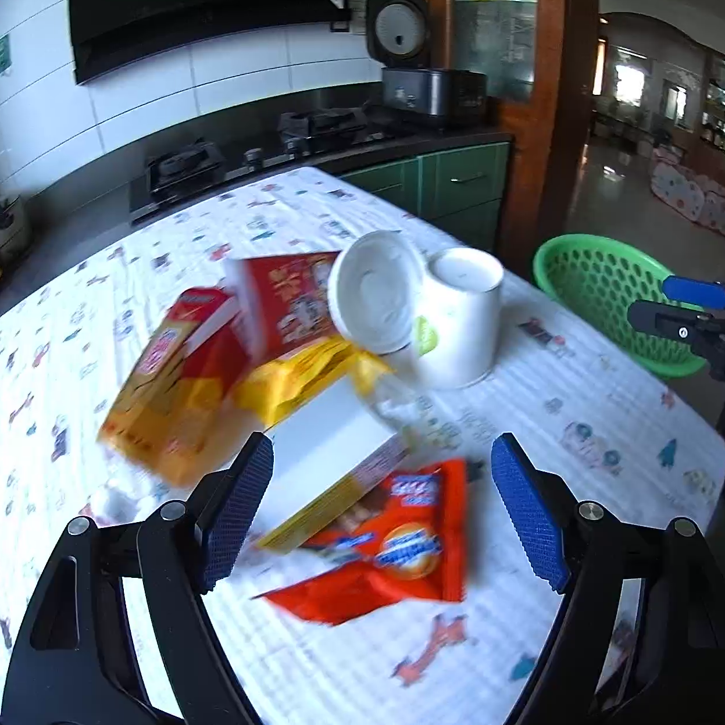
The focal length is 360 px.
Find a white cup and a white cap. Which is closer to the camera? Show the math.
White cup: at (455, 327), depth ~ 22.6 cm
White cap: at (374, 279), depth ~ 28.1 cm
Comparison: 22.6 < 28.1
Closer to the camera: white cup
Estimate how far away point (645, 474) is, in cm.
19.8
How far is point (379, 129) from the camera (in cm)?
90.7
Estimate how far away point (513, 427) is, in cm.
23.7
